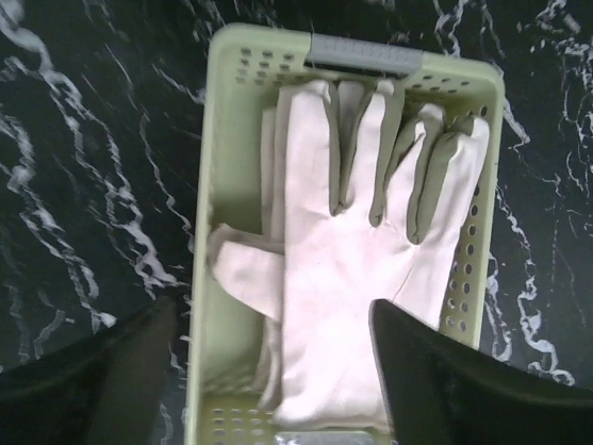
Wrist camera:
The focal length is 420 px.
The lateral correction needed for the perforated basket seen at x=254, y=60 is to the left.
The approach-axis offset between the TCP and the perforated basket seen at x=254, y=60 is 0.21 m.
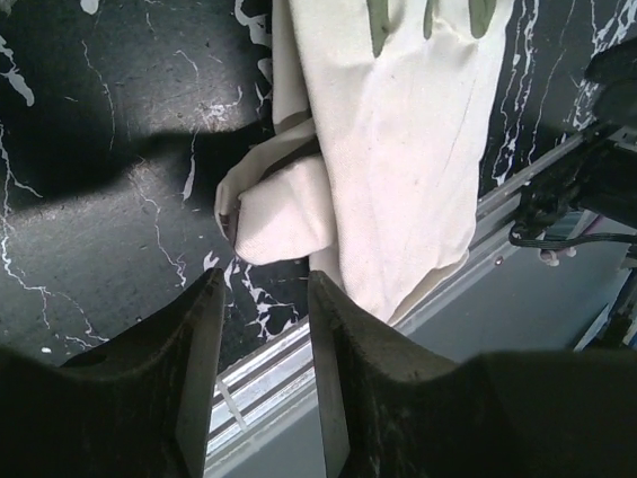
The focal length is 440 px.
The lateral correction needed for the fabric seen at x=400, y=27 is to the right.
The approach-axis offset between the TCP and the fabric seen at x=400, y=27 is 0.09 m.
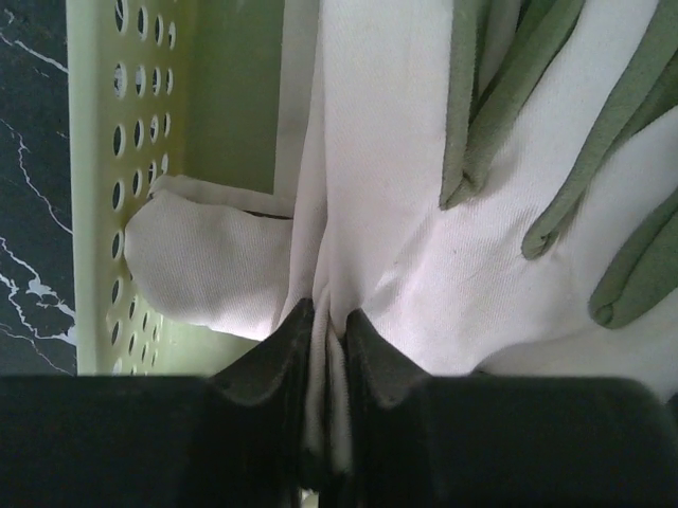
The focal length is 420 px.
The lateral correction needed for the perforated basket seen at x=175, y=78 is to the left.
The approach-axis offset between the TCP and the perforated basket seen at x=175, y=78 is 0.06 m.
